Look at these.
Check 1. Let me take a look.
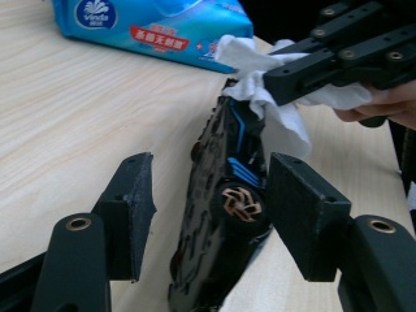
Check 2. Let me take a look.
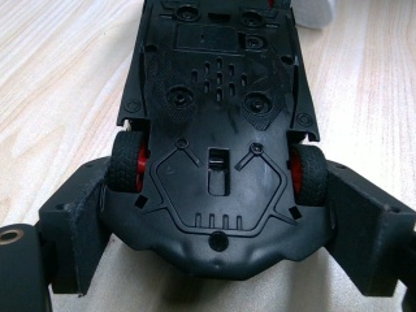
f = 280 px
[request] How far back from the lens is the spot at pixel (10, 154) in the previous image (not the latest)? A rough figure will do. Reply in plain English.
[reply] The estimated depth of the spot at pixel (10, 154) in the previous image (not the latest) from the camera is 16 centimetres.
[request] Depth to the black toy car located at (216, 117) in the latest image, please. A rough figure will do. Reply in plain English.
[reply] The depth of the black toy car located at (216, 117) in the latest image is 8 centimetres.
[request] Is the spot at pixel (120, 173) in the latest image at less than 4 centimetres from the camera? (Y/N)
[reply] N
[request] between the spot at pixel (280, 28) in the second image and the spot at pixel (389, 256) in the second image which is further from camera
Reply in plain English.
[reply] From the camera's viewpoint, the farther of the spot at pixel (280, 28) in the second image and the spot at pixel (389, 256) in the second image is the spot at pixel (280, 28) in the second image.
